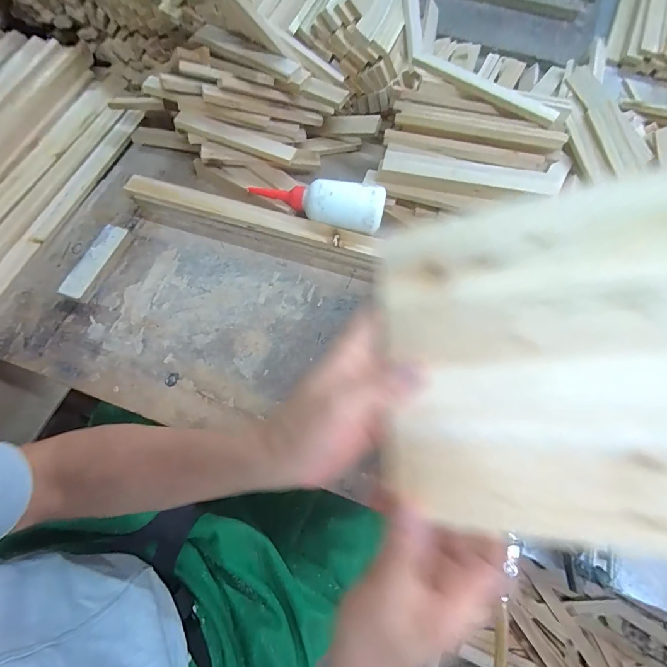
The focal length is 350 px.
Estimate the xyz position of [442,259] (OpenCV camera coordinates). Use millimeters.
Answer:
(75, -51, 243)

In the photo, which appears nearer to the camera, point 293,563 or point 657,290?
point 657,290

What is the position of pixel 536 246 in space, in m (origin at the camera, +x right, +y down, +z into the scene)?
(0.127, -0.054, 0.222)

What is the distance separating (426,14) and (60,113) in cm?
62.5

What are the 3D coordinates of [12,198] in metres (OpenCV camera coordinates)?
(-0.428, -0.181, 0.473)

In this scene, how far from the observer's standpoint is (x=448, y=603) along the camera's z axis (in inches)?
7.68

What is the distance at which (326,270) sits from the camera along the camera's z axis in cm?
46.3

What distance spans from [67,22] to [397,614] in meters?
0.895

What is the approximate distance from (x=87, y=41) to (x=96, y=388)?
60.6cm

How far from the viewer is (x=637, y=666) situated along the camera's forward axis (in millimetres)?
815

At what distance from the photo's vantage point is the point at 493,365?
219 millimetres

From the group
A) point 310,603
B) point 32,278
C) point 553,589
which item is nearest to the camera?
point 310,603

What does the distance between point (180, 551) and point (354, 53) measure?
2.117 feet

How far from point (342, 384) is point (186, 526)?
28.9cm

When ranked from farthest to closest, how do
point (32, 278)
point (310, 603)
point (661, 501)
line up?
point (32, 278)
point (310, 603)
point (661, 501)

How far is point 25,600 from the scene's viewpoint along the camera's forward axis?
0.735ft

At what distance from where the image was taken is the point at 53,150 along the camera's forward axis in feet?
1.668

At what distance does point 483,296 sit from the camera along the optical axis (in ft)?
0.747

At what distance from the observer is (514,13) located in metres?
0.665

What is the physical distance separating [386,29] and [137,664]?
734 millimetres

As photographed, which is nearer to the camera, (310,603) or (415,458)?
(415,458)

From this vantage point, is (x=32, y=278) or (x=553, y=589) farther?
(x=553, y=589)

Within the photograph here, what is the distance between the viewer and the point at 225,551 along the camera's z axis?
14.64 inches
